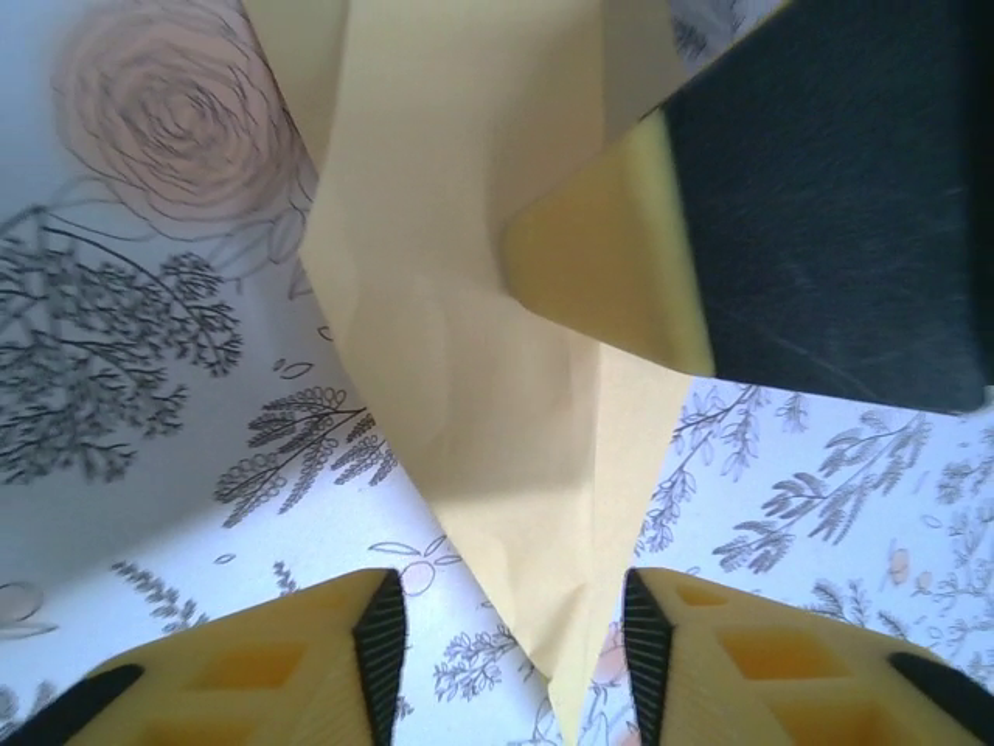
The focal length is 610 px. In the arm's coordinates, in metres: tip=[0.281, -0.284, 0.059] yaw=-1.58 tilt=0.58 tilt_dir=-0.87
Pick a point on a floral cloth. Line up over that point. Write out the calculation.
Floral cloth: pixel (198, 470)
Where the gripper would land: (418, 513)
Offset right in the image ≈ -0.044 m
Offset up in the image ≈ 0.015 m
Image right, in the arm's axes = (cos(yaw), sin(yaw)) = (cos(-1.58), sin(-1.58)) = (-0.009, -1.000)
Image up, in the arm's axes = (-sin(yaw), cos(yaw)) = (1.000, -0.009)
Move = offset right × image right + offset up × image up = -0.044 × (-0.009, -1.000) + 0.015 × (1.000, -0.009) = (0.015, 0.044) m
New position = tip + move = (0.281, -0.284) + (0.015, 0.044) = (0.296, -0.240) m
Length of the move = √(0.015² + 0.044²) = 0.046 m
Lined up to begin with (within 0.02 m)? 0.046 ≥ 0.02, so no
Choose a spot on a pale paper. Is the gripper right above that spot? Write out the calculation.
Pale paper: pixel (530, 431)
Where the gripper would land: (418, 513)
Offset right in the image ≈ 0.024 m
Offset up in the image ≈ 0.017 m
Image right, in the arm's axes = (cos(yaw), sin(yaw)) = (cos(-1.58), sin(-1.58)) = (-0.009, -1.000)
Image up, in the arm's axes = (-sin(yaw), cos(yaw)) = (1.000, -0.009)
Move = offset right × image right + offset up × image up = 0.024 × (-0.009, -1.000) + 0.017 × (1.000, -0.009) = (0.017, -0.024) m
New position = tip + move = (0.281, -0.284) + (0.017, -0.024) = (0.298, -0.308) m
Length of the move = √(0.017² + (-0.024)²) = 0.029 m
Lined up (within 0.02 m)? 0.029 ≥ 0.02, so no
